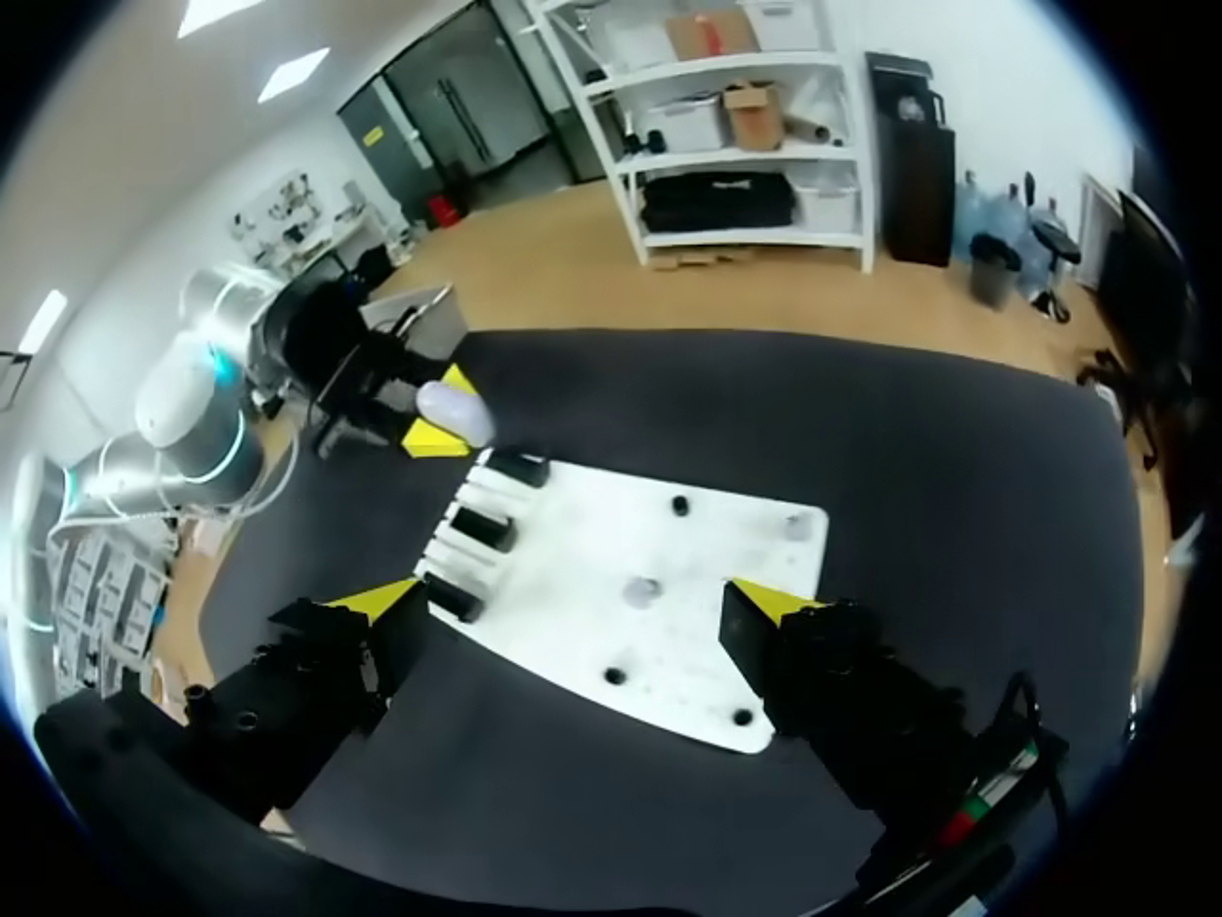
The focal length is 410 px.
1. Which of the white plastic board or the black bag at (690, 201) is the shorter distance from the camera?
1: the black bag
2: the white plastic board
2: the white plastic board
